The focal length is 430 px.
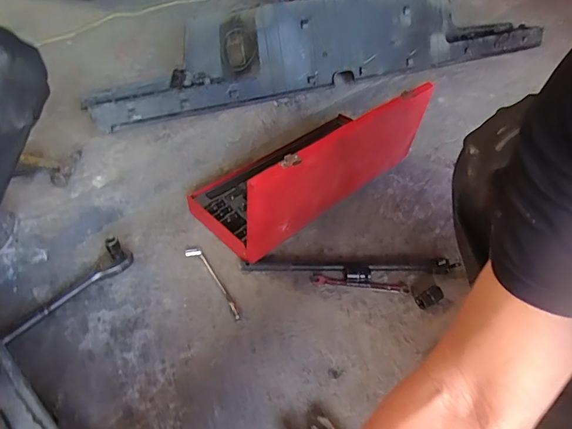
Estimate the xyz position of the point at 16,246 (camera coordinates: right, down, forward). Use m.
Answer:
(-0.459, 0.054, 0.727)

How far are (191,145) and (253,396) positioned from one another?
0.572 metres

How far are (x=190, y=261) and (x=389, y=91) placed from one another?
0.819 metres

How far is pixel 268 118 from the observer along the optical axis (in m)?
1.072

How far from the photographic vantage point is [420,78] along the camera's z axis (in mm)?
1284

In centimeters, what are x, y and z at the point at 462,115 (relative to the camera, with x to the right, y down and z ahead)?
(46.3, -26.0, 112.2)

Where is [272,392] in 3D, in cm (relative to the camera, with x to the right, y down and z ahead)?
(-1.9, 24.2, 58.2)

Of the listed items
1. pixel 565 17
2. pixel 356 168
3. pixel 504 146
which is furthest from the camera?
pixel 565 17

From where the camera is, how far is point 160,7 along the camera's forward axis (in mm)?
1615

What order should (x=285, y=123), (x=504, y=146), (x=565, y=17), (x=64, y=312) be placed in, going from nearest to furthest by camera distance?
(x=504, y=146)
(x=64, y=312)
(x=285, y=123)
(x=565, y=17)

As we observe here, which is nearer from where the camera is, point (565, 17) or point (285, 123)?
point (285, 123)

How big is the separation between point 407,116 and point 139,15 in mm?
1182

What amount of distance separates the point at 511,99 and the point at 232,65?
752 millimetres

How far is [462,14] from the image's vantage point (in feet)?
5.210

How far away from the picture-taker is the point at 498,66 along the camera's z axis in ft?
4.271

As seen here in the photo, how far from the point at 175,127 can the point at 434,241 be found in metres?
0.608

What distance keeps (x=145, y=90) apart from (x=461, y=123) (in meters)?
0.797

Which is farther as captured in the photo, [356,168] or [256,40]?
[256,40]

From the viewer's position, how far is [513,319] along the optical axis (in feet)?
0.856

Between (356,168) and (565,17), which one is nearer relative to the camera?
(356,168)

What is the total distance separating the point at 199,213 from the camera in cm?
80.0

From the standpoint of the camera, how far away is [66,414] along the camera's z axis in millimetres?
551

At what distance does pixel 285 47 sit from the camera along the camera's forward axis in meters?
1.095
